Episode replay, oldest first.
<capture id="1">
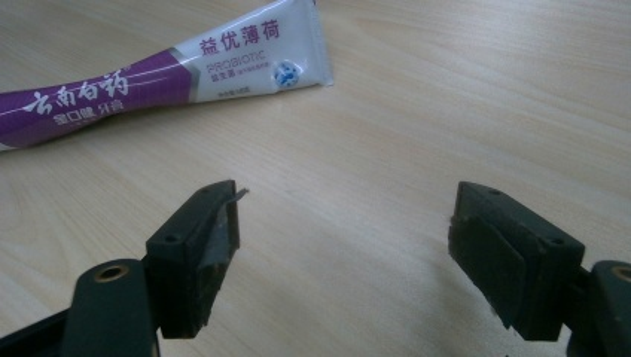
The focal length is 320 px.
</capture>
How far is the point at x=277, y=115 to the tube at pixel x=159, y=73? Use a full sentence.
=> The point at x=277, y=115 and the tube at pixel x=159, y=73 sit about 2.3 inches from each other.
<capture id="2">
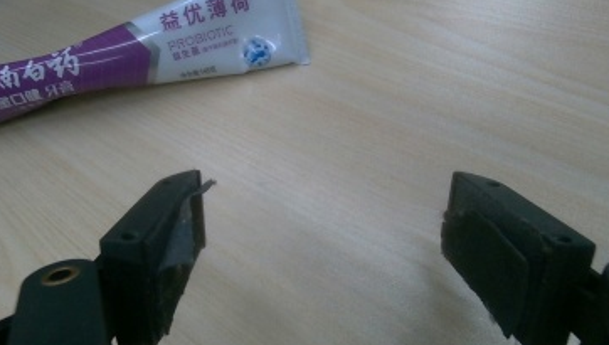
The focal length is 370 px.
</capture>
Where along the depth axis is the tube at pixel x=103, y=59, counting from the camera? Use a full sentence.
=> In camera coordinates, the tube at pixel x=103, y=59 has a depth of 6.0 inches.
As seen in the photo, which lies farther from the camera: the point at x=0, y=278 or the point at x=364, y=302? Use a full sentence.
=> Between the point at x=0, y=278 and the point at x=364, y=302, the object deeper in the scene is the point at x=0, y=278.
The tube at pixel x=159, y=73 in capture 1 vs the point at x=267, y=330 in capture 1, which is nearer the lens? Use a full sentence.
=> Of the tube at pixel x=159, y=73 in capture 1 and the point at x=267, y=330 in capture 1, the one in front from the camera's view is the point at x=267, y=330 in capture 1.
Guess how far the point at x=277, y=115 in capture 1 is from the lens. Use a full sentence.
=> The point at x=277, y=115 in capture 1 is at a depth of 6.6 inches.
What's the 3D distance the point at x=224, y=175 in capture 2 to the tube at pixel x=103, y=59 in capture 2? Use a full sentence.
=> A string stretched from the point at x=224, y=175 in capture 2 to the tube at pixel x=103, y=59 in capture 2 would measure 2.9 inches.
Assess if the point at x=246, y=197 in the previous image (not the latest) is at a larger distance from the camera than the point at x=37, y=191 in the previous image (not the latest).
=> no
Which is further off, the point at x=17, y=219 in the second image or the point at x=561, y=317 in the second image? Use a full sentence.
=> For the point at x=17, y=219 in the second image versus the point at x=561, y=317 in the second image, the deeper object is the point at x=17, y=219 in the second image.
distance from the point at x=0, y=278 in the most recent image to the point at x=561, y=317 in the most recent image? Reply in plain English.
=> Straight-line distance, the point at x=0, y=278 in the most recent image to the point at x=561, y=317 in the most recent image: 7.1 inches.
